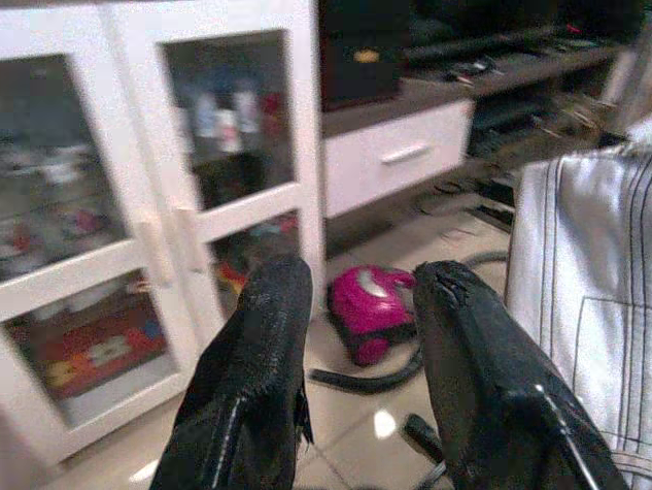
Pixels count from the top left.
Operator: How far apart are the spot at (299, 72) and the spot at (181, 336) in real space, point to point in millimetres?
Robot: Approx. 574 mm.
Operator: Give me the depth of the spot at (339, 309). (in millimetres)
Robot: Approx. 1059 mm.
Operator: What's the camera depth reading for the spot at (391, 305) in millimetres?
Robot: Approx. 1008 mm.
Operator: Compared with the spot at (402, 349), is the spot at (181, 336) farther from the camera? Reply YES or NO.
Robot: NO.
Operator: I want to know how far the spot at (179, 305) is from the camera. (in millimetres)
Robot: Approx. 834 mm.
